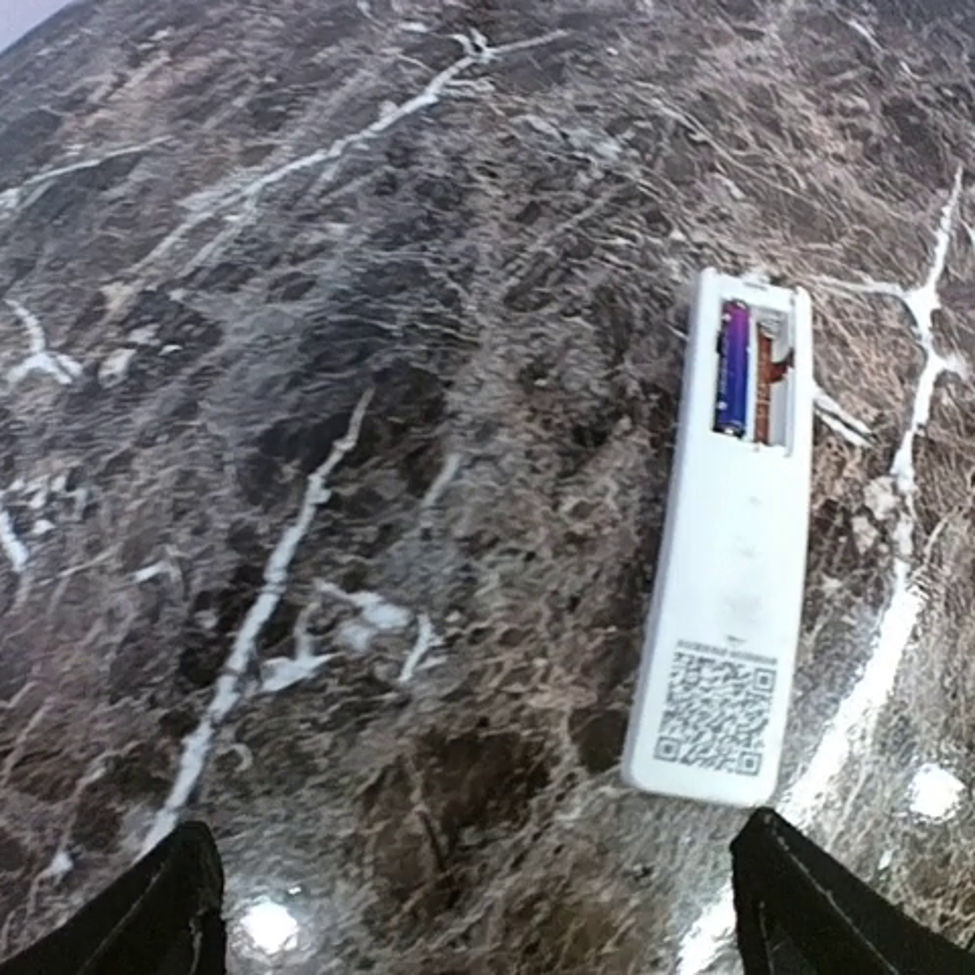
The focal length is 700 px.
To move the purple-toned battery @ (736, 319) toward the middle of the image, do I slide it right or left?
left

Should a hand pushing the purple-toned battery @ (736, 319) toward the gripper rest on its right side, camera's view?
yes

